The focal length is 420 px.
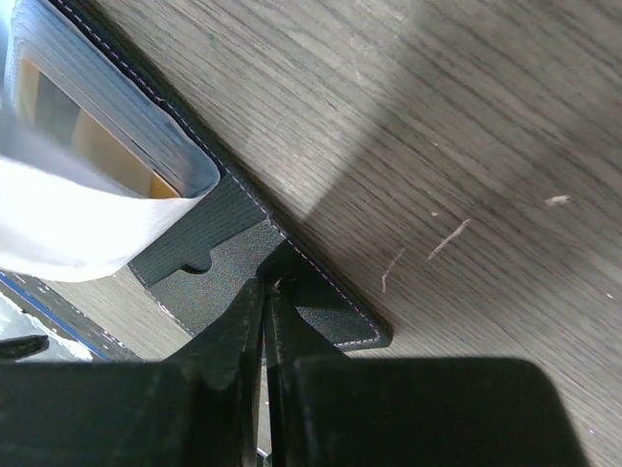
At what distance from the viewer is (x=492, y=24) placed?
0.229 feet

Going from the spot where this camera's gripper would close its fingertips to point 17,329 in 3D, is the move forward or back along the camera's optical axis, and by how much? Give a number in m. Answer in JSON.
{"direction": "forward", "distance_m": 0.312}

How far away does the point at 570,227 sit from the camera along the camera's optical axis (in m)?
0.087

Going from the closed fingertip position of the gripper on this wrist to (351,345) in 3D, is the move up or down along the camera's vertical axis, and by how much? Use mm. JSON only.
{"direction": "down", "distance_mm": 19}

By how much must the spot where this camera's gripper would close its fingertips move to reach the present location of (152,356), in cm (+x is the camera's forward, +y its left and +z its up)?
(13.7, 9.5, -6.7)

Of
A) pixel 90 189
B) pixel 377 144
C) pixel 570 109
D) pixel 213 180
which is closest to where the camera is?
pixel 570 109

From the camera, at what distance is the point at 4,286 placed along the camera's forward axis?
34.0cm

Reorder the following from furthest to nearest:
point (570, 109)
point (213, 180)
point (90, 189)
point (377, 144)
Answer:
point (90, 189) → point (213, 180) → point (377, 144) → point (570, 109)

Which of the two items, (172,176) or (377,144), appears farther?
(172,176)

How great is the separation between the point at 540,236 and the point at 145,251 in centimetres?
13.9

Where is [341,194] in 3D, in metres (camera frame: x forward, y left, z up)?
(0.107, -0.007, 0.010)

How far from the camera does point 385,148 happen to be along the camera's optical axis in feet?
0.305

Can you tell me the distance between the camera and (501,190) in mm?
88

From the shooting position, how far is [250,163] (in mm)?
115

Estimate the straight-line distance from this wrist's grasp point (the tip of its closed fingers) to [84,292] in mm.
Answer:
174

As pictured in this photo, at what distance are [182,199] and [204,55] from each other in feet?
0.144

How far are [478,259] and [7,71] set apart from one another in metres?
0.148

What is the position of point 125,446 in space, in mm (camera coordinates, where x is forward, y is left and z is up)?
(29, 14, -16)

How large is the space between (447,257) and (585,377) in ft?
0.158

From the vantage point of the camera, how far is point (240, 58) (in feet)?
0.307

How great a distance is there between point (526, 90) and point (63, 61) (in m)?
0.114

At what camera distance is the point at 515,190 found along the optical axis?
0.285 ft

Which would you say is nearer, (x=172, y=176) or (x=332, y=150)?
(x=332, y=150)

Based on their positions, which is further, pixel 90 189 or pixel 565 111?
pixel 90 189

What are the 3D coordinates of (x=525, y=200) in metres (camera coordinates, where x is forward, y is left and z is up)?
(0.087, -0.042, 0.006)

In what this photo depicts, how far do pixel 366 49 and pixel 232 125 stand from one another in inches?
1.64

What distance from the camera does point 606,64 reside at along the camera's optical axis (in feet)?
0.220
